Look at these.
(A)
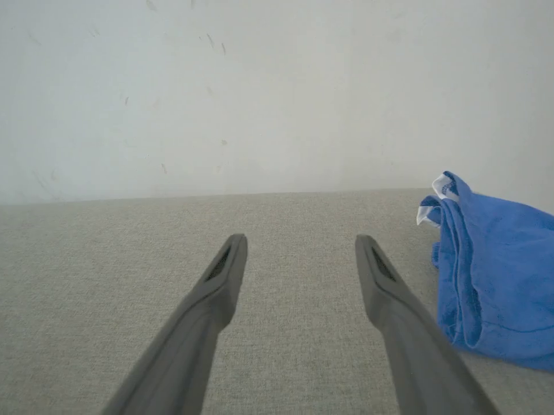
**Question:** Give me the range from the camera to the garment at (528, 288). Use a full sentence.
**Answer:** The depth of the garment at (528, 288) is 7.9 inches.

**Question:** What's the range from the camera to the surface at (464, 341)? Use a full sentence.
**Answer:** In this image, the depth of the surface at (464, 341) is roughly 7.1 inches.

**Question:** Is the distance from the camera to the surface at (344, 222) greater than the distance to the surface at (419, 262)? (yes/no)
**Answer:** yes

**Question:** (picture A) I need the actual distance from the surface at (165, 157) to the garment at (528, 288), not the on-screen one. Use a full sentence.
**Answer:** The actual distance between the surface at (165, 157) and the garment at (528, 288) is close to 22.1 inches.

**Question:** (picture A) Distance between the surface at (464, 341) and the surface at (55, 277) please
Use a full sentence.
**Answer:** Going straight from the surface at (464, 341) to the surface at (55, 277) covers 14.0 inches.

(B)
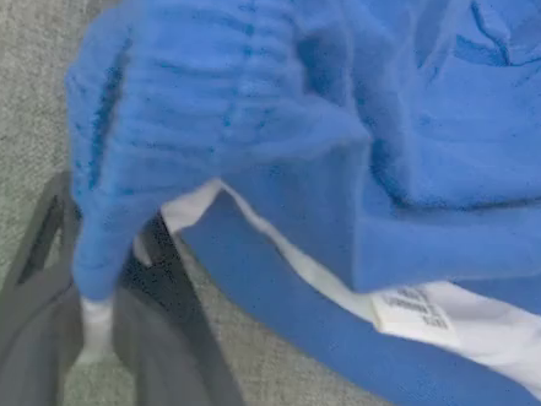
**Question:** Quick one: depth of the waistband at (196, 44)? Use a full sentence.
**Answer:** Judging by eye, the waistband at (196, 44) is 2.4 inches from the camera.

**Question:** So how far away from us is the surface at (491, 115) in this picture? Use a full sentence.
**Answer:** The estimated depth of the surface at (491, 115) from the camera is 6.7 inches.

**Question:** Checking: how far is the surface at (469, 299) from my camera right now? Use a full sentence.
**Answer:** The depth of the surface at (469, 299) is 6.3 inches.

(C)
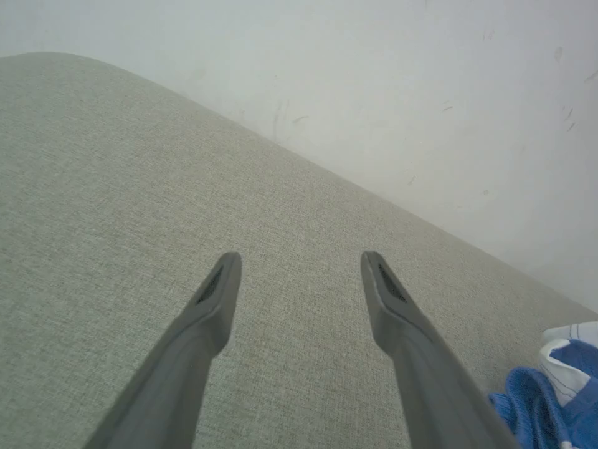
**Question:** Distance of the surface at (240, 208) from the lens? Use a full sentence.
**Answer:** The camera is separated from the surface at (240, 208) by 10.5 inches.

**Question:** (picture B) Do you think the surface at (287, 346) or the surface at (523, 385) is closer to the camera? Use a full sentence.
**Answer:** Looking at the surface at (287, 346) and the surface at (523, 385), what sits nearer the lens is the surface at (287, 346).

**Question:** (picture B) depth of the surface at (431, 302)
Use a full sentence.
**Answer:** The distance from the camera to the surface at (431, 302) is 5.9 inches.

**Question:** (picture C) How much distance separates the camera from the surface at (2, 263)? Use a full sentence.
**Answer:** The estimated depth of the surface at (2, 263) from the camera is 6.6 inches.

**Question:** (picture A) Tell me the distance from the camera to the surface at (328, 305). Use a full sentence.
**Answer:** The scene depth at the surface at (328, 305) is 9.3 inches.

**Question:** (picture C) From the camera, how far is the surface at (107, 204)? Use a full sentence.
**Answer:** Along the camera's viewing axis, the surface at (107, 204) is 8.7 inches out.

